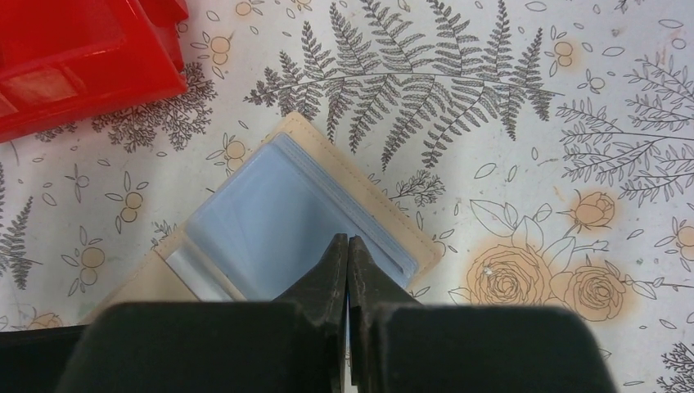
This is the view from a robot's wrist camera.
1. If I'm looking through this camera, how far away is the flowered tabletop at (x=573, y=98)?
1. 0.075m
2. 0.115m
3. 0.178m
3. 0.178m
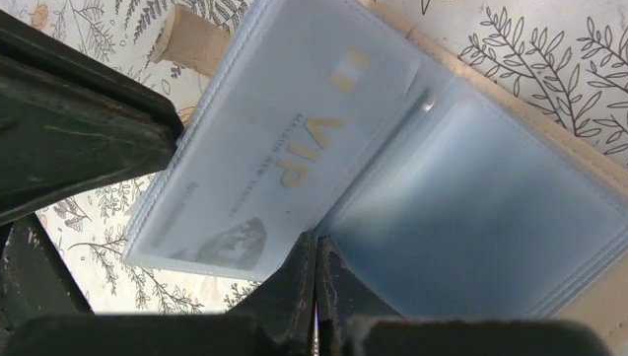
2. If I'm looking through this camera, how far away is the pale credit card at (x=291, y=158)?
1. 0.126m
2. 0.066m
1. 0.126m
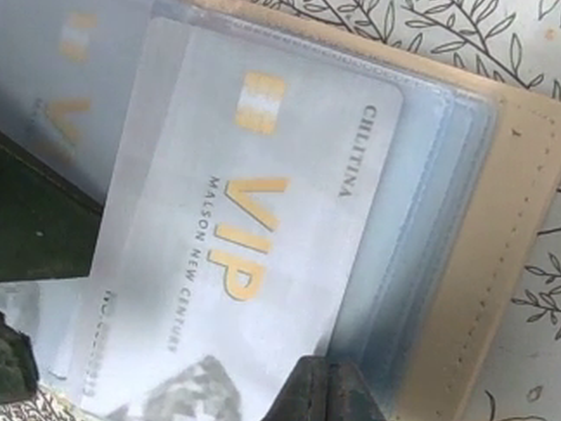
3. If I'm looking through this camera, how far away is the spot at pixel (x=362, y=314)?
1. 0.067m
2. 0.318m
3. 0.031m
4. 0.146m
4. 0.146m
